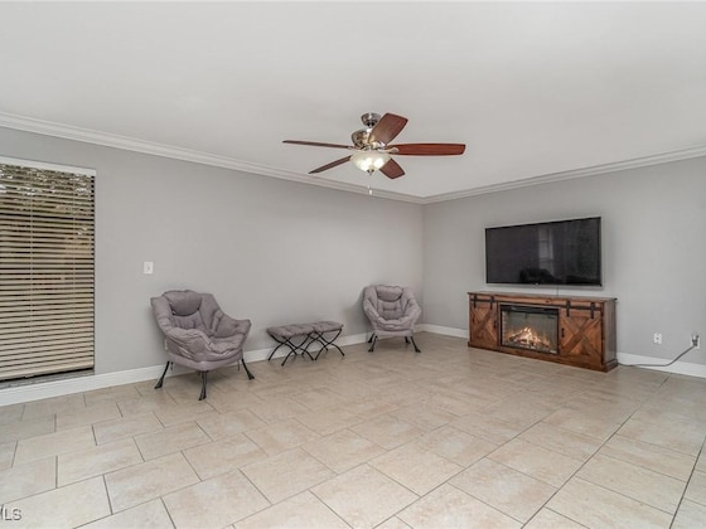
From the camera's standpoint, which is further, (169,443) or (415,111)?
(415,111)

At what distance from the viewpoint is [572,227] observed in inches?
191

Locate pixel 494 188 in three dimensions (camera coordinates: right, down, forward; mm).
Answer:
(2156, -1164, 5753)

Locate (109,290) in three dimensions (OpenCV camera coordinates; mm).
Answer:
(-2405, 255, 3548)

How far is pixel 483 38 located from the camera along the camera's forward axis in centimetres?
206

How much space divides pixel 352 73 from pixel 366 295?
11.8ft

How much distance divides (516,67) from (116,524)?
3.31m

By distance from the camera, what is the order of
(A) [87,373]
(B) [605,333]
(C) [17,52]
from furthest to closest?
(B) [605,333]
(A) [87,373]
(C) [17,52]

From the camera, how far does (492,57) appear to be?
2.24 metres

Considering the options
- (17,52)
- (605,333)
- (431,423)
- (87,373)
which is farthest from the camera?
(605,333)

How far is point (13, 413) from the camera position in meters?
2.89

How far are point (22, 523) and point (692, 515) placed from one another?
3212mm

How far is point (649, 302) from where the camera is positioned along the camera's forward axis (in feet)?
14.7

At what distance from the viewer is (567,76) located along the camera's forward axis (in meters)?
2.49

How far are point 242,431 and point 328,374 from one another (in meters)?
1.56

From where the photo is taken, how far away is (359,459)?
2.31 meters

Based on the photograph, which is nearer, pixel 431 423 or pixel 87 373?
pixel 431 423

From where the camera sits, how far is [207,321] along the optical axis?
13.1ft

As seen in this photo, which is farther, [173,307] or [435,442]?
[173,307]

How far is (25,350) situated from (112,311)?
722 mm

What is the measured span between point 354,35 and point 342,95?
26.3 inches

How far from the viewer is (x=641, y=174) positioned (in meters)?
4.53

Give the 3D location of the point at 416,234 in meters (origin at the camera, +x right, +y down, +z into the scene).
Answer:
(1.14, -0.54, 6.76)
